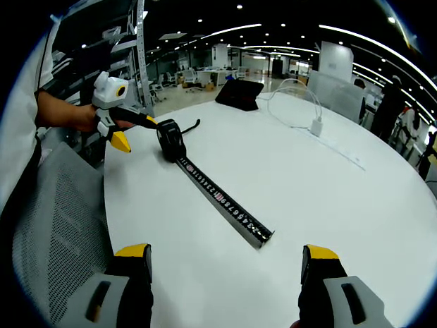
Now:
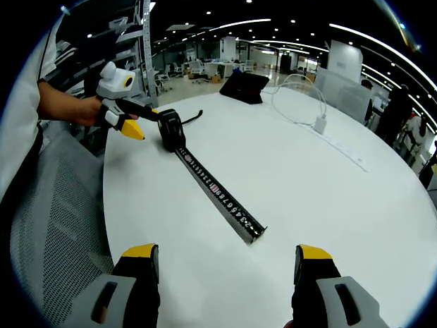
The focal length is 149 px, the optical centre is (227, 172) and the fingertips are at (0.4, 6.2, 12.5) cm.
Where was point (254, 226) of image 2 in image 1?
[261, 231]
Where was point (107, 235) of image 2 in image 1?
[111, 246]
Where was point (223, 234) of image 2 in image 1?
[229, 240]
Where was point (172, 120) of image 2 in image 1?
[172, 131]
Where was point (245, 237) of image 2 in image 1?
[253, 242]
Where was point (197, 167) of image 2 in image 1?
[200, 176]
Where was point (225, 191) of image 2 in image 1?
[231, 199]
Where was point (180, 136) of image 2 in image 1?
[180, 146]
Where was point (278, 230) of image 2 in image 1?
[284, 233]
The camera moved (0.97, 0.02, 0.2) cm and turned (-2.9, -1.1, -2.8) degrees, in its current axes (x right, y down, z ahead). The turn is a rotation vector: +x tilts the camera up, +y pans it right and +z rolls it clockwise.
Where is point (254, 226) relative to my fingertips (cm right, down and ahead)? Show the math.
Match in image 1: (261, 231)
Lens distortion: small
Without the rotation = (261, 231) rotated by (2.9, 1.1, 2.8) degrees = (261, 224)
Shift in x = 261 - 254 = 7 px, too small to triangulate
Depth ≈ 18.4 cm
Right of the camera ≈ 3.4 cm
Down from the camera ≈ 7.0 cm
Offset = (right, down, depth) - fingertips = (3.4, 7.0, 18.4) - (0.4, 6.2, 12.5) = (3.0, 0.8, 5.9) cm
Between the fingers? no
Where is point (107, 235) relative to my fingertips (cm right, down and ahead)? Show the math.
Match in image 1: (111, 246)
Lens distortion: too large to triangulate
Depth ≈ 16.7 cm
Right of the camera ≈ -19.4 cm
Down from the camera ≈ 10.1 cm
Offset = (right, down, depth) - fingertips = (-19.4, 10.1, 16.7) - (0.4, 6.2, 12.5) = (-19.8, 3.9, 4.2) cm
Between the fingers? no
